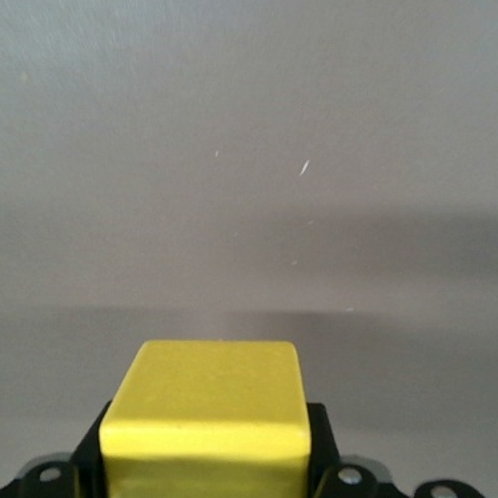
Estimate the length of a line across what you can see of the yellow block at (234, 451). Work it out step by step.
Real span ≈ 5.1 cm
Opposite edges: (101, 451), (309, 451)
Span in pixels = 309 - 101 = 208 px
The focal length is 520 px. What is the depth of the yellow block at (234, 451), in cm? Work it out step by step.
Distance = focal length · real span / span in pixels = 520 · 5.1 / 208 = 12.8 cm
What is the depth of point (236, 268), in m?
0.240
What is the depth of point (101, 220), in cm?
23.8
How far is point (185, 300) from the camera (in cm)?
24.5
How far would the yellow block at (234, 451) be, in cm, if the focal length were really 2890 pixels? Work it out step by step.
Distance = focal length · real span / span in pixels = 2890 · 5.1 / 208 = 70.9 cm
